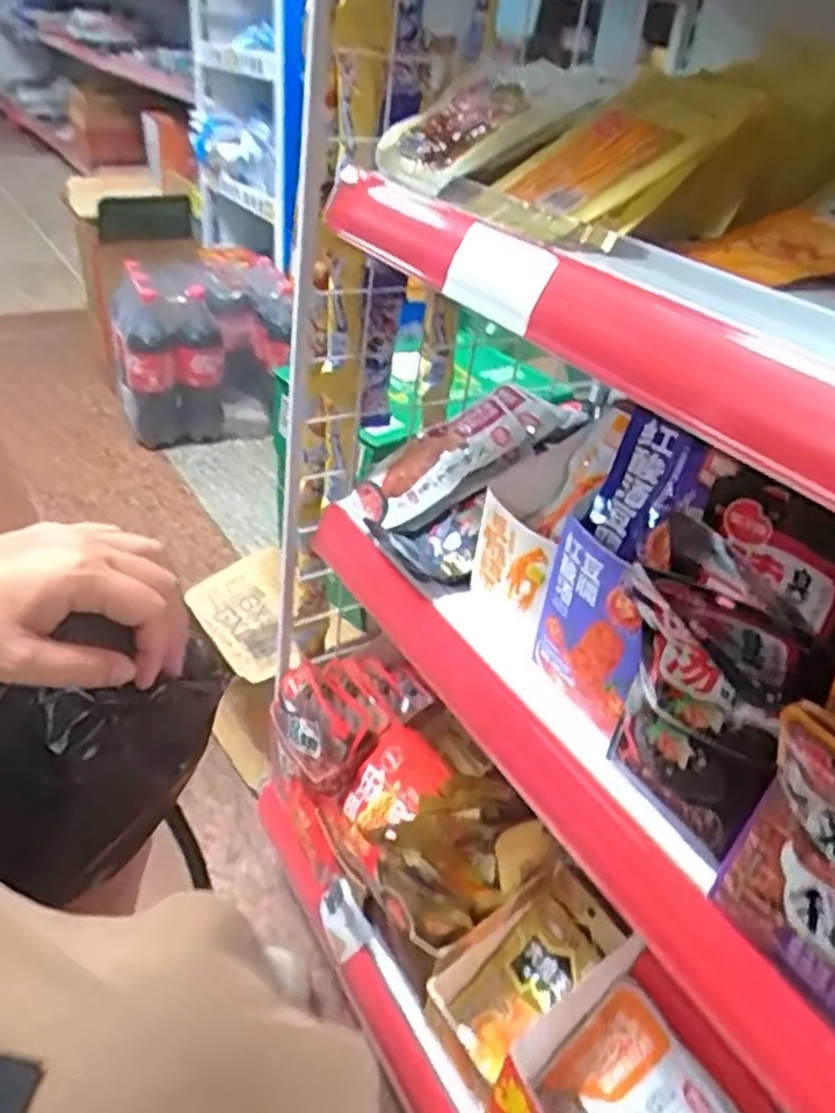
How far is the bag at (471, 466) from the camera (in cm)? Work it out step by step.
Endpoints: (357, 522), (548, 401)
Real size ≈ 18.4 cm
Apparent size = √((548 − 357)² + (522 − 401)²) = 226 px
Focal length ≈ 830 px
Depth = focal length × real size ÷ apparent size = 830 × 18.4 ÷ 226 = 67.6 cm
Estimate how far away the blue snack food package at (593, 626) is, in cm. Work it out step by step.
Endpoints: (570, 516), (608, 736)
Real size ≈ 12.9 cm
Apparent size = √((608 − 570)² + (736 − 516)²) = 223 px
Depth = focal length × real size ÷ apparent size = 830 × 12.9 ÷ 223 = 48.0 cm
